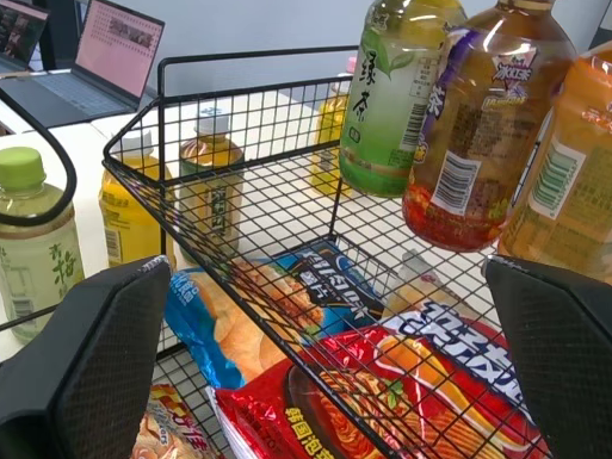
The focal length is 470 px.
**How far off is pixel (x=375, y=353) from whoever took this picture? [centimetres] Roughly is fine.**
28 cm

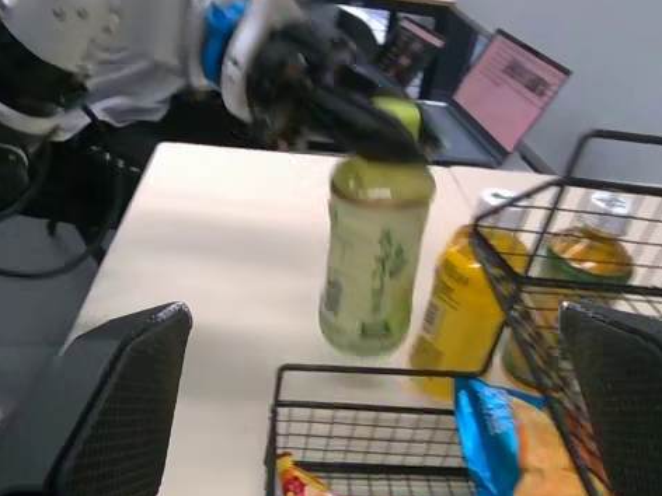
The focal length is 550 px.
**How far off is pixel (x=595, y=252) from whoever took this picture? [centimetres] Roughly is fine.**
36 cm

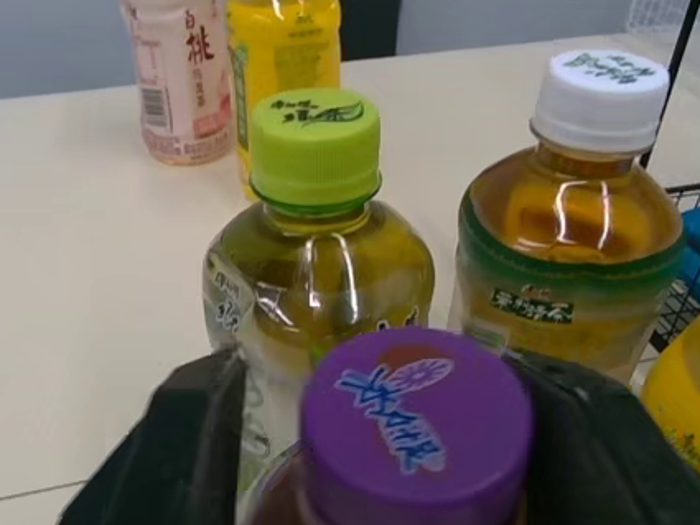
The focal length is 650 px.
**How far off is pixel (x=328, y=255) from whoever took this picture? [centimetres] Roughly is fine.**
15 cm

